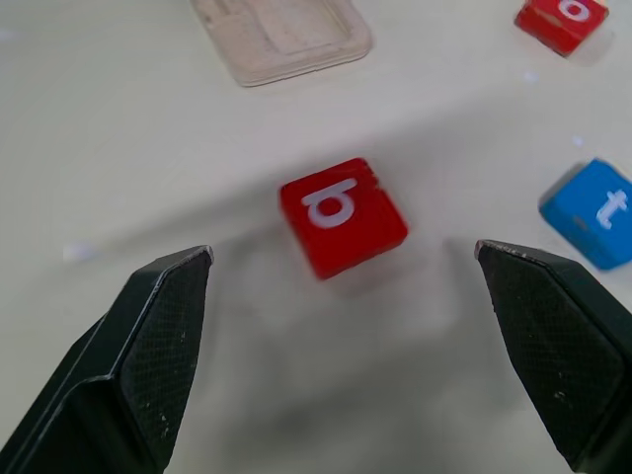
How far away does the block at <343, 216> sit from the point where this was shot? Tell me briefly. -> The camera depth at the block at <343, 216> is 4.7 inches.
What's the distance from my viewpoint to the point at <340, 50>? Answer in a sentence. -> The camera's distance to the point at <340, 50> comes out to 6.4 inches.
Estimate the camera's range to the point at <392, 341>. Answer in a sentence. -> The point at <392, 341> lies at roughly 4.5 inches from the camera.
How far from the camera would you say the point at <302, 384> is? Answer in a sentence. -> The point at <302, 384> has a depth from the camera of 4.2 inches.
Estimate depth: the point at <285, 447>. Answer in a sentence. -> From the viewpoint of this photo, the point at <285, 447> is 3.8 inches away.
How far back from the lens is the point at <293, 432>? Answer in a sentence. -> From the viewpoint of this photo, the point at <293, 432> is 3.9 inches away.
